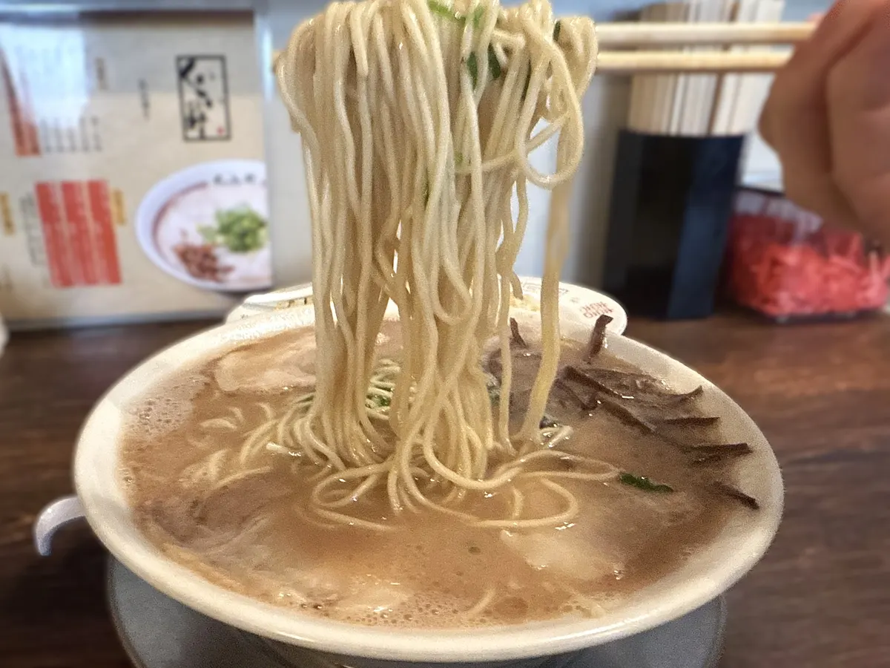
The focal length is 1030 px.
Operator: Measure the width of the black container at [669, 222] from the image. Answer in inches.
Robot: 2.9 in
Operator: Farther one, the black container at [669, 222] or the bowl rim?
Robot: the black container
Operator: So how long's the black container at [669, 222] (inches)?
Robot: 4.5 in
Operator: Using depth, how far is the black container at [669, 222] from the bowl rim at [373, 635] (inches)?
Robot: 16.4 in
